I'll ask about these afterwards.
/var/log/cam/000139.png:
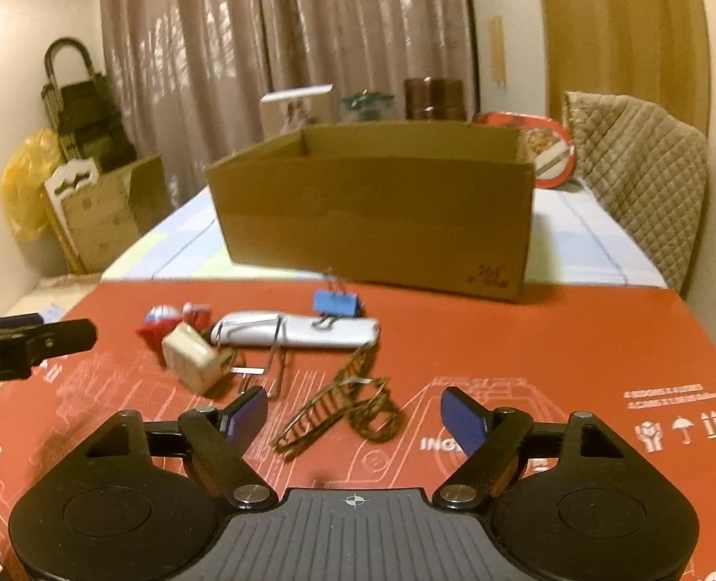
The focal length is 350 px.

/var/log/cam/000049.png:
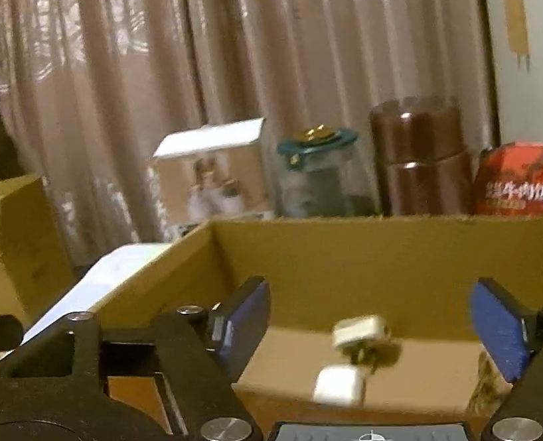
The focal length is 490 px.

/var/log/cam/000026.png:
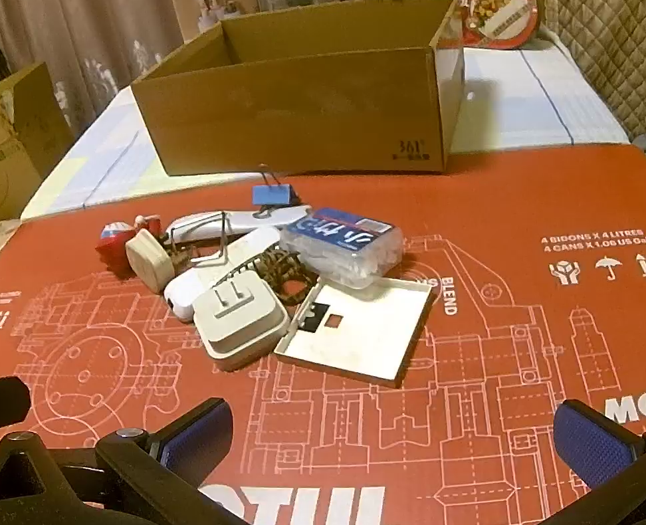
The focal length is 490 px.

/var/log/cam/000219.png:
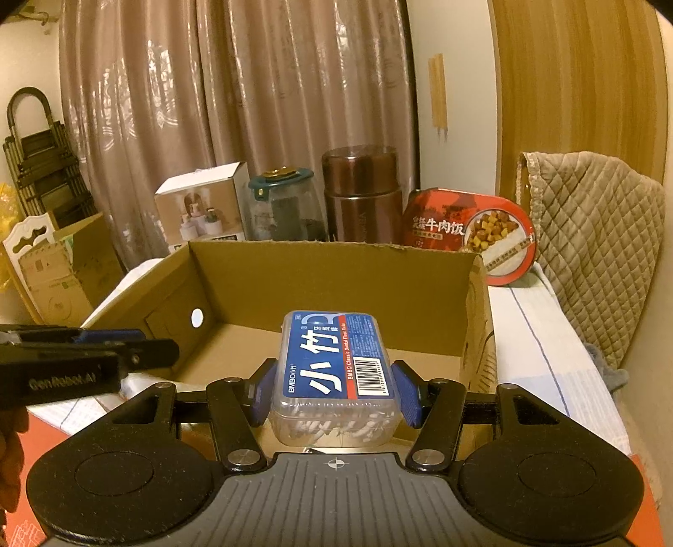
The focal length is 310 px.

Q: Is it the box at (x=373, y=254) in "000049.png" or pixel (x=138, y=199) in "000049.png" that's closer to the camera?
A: the box at (x=373, y=254) in "000049.png"
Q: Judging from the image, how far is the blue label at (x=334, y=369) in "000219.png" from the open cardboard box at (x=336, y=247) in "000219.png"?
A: 194 millimetres
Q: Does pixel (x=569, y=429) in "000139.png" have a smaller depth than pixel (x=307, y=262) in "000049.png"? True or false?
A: true
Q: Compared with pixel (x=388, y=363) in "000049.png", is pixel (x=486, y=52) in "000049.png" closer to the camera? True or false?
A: false
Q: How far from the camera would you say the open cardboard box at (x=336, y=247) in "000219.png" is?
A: 304 millimetres
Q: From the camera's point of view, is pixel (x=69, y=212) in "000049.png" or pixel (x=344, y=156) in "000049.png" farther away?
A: pixel (x=69, y=212) in "000049.png"
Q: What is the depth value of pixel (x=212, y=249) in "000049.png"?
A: 511 millimetres
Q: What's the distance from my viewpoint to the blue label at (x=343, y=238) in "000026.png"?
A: 369 millimetres
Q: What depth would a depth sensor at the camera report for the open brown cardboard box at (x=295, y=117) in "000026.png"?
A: 481 millimetres
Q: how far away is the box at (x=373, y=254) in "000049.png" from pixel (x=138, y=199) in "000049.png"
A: 1494 millimetres
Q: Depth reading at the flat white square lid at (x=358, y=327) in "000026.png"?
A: 353 millimetres
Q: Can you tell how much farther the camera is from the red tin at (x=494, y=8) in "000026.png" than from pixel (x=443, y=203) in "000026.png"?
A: 224 millimetres
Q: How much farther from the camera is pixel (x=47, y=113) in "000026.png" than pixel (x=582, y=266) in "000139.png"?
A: 944 millimetres
